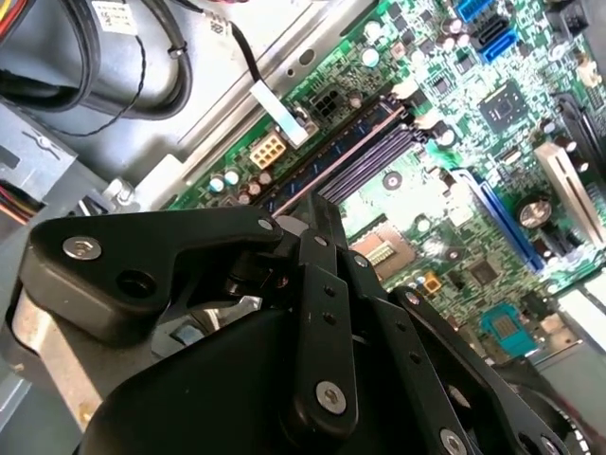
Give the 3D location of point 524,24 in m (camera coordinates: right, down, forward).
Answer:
(0.113, -0.103, 0.188)

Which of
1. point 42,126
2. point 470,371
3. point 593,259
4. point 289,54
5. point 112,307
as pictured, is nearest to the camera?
point 112,307

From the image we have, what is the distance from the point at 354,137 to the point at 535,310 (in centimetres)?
19.9

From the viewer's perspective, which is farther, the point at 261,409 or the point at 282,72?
the point at 282,72

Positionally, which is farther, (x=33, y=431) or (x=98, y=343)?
(x=33, y=431)

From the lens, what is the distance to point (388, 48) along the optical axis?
19.0cm

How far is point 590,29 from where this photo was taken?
0.19 meters

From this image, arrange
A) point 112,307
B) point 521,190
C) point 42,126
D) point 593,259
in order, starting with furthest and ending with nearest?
point 593,259, point 521,190, point 42,126, point 112,307

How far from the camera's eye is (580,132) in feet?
0.68

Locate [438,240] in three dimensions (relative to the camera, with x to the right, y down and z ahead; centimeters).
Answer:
(9.2, 0.9, 25.3)

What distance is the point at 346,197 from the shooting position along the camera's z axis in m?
0.23

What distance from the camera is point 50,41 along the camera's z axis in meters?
0.19

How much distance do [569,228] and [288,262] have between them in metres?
0.24

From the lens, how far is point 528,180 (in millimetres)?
234

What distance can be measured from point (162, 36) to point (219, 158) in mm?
69

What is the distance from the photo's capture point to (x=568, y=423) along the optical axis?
8.01 inches

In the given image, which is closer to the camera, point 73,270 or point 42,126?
point 73,270

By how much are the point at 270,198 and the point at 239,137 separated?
40 millimetres

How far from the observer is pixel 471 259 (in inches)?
10.33

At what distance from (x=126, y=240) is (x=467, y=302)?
0.882 ft

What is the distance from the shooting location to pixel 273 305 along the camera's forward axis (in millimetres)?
106

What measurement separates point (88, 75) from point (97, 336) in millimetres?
152

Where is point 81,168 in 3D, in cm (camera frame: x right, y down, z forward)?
(-12.6, -3.4, 21.3)
